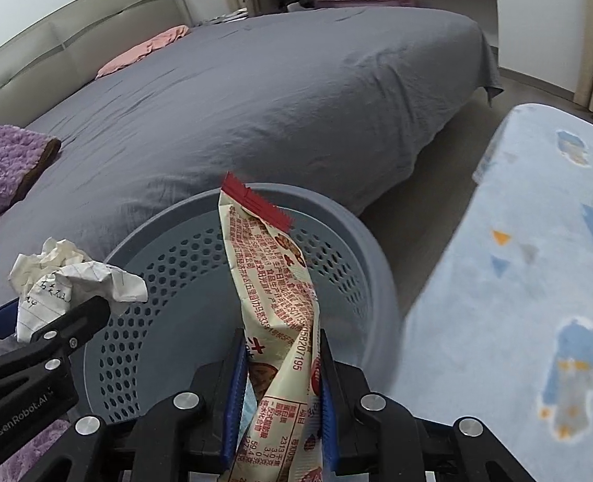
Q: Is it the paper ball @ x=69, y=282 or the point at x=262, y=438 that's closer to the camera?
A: point at x=262, y=438
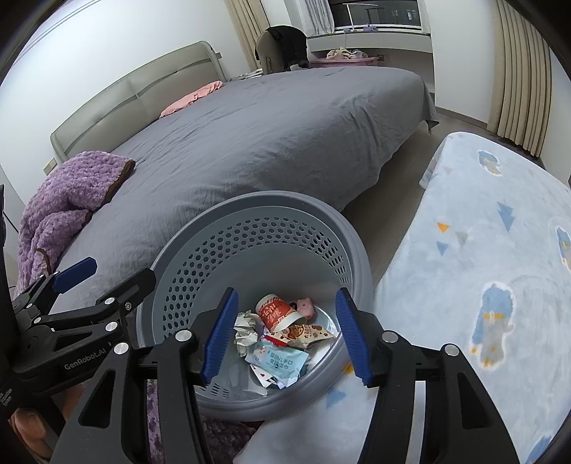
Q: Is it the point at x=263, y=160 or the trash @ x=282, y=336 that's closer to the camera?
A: trash @ x=282, y=336
